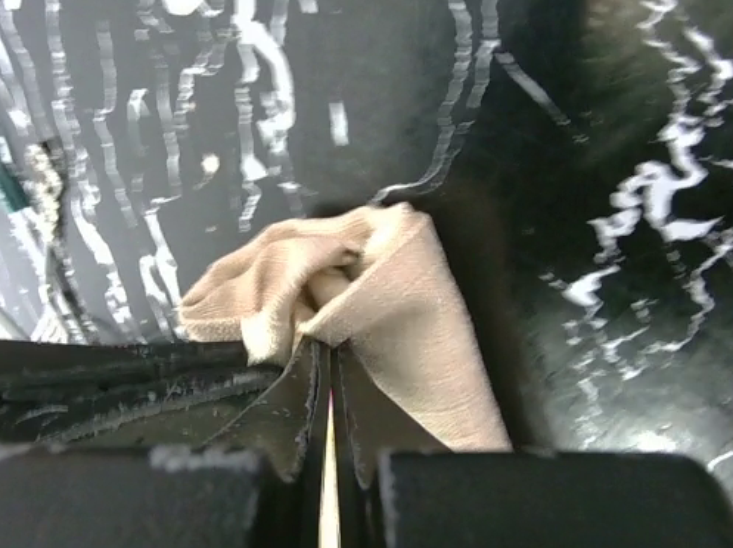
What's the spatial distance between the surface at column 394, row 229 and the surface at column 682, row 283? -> Just about 0.057 m.
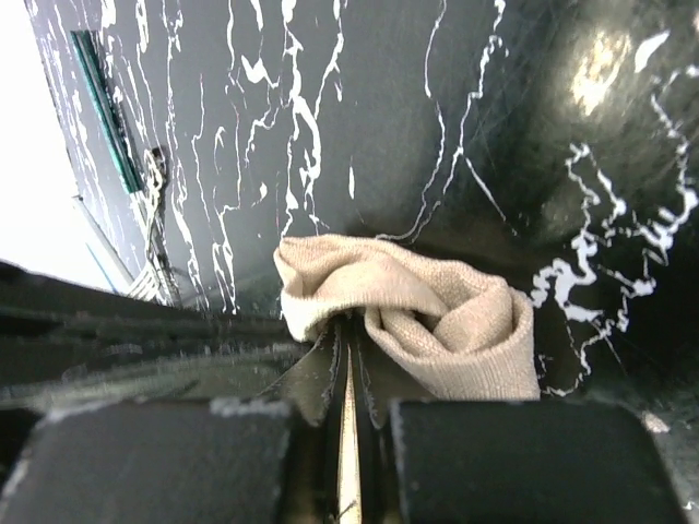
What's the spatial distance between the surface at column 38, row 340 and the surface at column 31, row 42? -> Just about 0.498 m.
